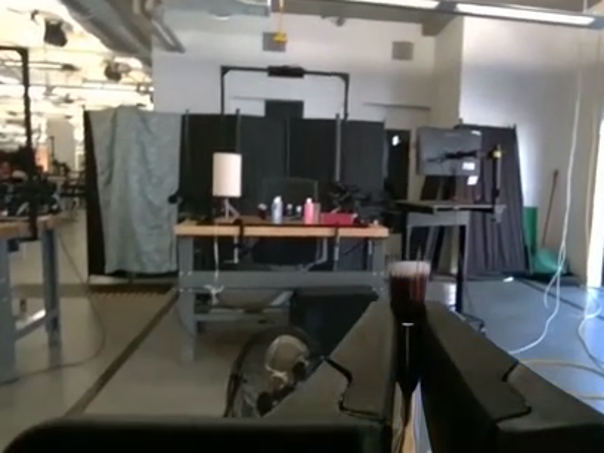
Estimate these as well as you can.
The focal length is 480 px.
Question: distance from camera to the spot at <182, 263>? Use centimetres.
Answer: The camera is 289.3 cm from the spot at <182, 263>.

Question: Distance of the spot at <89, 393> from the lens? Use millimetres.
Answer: Approximately 2509 mm.

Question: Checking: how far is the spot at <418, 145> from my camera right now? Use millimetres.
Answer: The depth is 3084 mm.

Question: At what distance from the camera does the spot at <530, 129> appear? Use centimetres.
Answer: It's roughly 460.6 cm from the lens.

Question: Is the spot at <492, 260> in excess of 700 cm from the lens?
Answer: No

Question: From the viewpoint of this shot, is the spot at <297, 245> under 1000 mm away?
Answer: No

